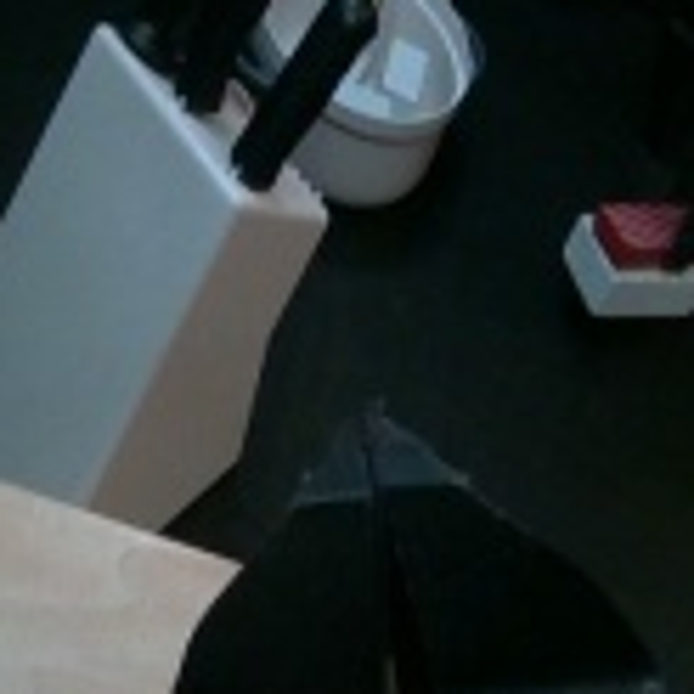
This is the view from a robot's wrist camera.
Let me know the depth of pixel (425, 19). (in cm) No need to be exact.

roughly 50 centimetres

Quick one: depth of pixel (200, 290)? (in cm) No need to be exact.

roughly 27 centimetres

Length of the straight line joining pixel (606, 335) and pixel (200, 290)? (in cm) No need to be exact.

roughly 28 centimetres

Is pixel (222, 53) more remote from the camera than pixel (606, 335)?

no

